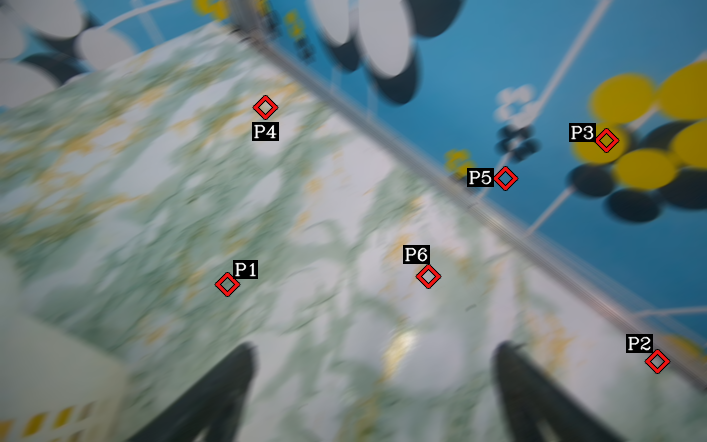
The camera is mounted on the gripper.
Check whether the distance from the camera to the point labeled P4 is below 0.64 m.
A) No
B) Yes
B) Yes
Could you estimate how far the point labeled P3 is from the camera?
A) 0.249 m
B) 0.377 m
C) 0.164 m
C) 0.164 m
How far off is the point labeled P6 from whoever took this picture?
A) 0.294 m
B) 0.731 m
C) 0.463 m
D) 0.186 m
D) 0.186 m
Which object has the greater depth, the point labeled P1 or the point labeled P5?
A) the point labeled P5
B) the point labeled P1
A) the point labeled P5
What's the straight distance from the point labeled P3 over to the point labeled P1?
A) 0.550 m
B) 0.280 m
B) 0.280 m
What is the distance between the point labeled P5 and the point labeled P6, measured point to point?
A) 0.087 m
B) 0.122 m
B) 0.122 m
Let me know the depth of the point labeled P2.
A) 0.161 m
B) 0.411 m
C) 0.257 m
A) 0.161 m
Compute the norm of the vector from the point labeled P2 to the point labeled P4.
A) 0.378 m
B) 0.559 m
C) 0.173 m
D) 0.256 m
A) 0.378 m
